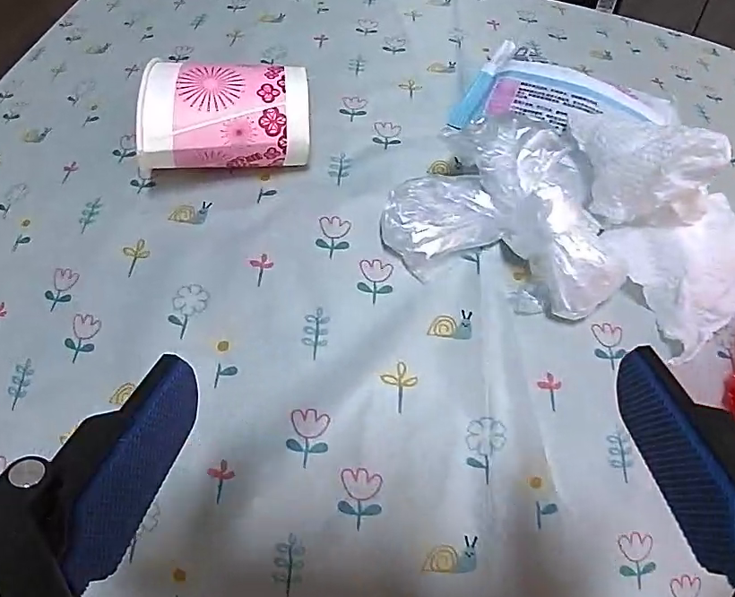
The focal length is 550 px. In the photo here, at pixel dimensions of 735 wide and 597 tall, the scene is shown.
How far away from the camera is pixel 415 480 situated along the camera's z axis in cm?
20.2

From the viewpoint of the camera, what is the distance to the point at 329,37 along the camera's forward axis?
1.180ft

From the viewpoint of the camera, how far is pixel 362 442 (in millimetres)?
209

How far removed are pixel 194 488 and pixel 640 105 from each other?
1.008 feet

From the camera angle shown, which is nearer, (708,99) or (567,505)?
(567,505)

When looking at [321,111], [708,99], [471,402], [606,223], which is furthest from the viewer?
[708,99]

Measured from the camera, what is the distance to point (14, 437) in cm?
19.6

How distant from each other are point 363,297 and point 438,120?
132 millimetres

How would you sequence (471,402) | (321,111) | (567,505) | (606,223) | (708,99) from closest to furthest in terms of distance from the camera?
1. (567,505)
2. (471,402)
3. (606,223)
4. (321,111)
5. (708,99)

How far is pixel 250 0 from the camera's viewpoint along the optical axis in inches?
15.26

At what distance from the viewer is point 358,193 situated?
10.95 inches

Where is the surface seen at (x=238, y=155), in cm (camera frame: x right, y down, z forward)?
(-6.4, -6.8, 25.9)

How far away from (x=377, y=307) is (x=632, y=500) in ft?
0.452

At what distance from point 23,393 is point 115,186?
0.125 m

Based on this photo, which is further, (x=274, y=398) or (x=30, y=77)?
(x=30, y=77)

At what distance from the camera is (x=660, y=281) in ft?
0.770

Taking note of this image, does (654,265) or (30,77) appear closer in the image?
(654,265)

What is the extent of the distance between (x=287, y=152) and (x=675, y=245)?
19.6 centimetres

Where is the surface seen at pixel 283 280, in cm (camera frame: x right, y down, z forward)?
(-3.8, -0.8, 24.8)

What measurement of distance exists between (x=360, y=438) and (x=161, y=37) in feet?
1.053

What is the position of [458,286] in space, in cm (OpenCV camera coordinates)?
(4.1, -0.5, 25.0)

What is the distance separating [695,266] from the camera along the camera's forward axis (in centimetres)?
22.9

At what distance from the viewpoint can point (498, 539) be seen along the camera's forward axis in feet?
0.622
